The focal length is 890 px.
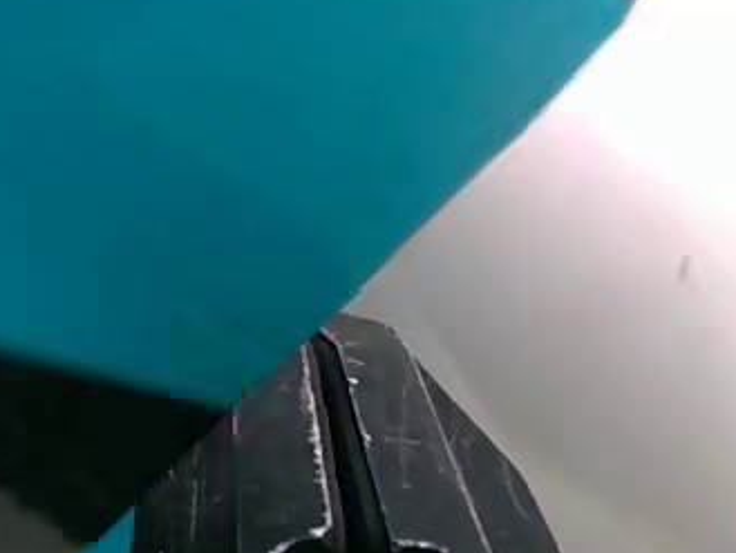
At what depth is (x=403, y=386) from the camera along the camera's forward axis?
0.076 m

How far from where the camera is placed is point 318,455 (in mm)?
67

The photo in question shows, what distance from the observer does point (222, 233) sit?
5.5 centimetres

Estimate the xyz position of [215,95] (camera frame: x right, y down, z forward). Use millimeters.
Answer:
(-9, -10, 49)

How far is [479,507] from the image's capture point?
0.223 ft

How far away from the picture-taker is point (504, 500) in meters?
0.070

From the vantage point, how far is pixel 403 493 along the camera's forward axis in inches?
2.61

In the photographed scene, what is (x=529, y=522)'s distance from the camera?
69 mm

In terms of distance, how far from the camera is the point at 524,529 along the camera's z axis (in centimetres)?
6.8

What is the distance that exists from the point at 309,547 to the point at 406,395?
1.8 centimetres

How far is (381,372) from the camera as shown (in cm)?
7.7

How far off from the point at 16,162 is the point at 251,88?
0.045ft

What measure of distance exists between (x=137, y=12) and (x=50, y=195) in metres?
0.011

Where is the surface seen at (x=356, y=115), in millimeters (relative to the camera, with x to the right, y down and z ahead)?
(-1, -10, 54)

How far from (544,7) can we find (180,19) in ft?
0.071

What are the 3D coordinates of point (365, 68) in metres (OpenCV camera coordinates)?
(0.000, -0.012, 0.052)
